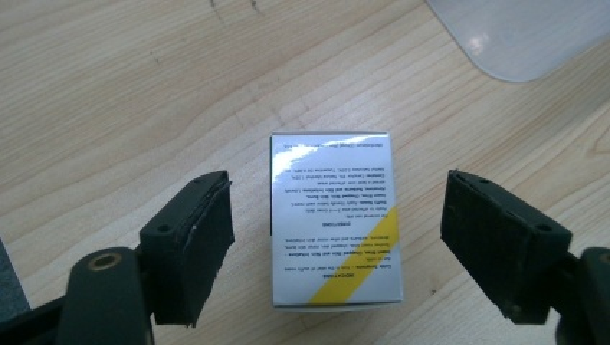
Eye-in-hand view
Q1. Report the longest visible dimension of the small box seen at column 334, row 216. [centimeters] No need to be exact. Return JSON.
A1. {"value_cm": 6}

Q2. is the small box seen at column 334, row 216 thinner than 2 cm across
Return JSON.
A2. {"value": false}

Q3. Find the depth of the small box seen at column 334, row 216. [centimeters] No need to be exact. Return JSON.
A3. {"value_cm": 11}

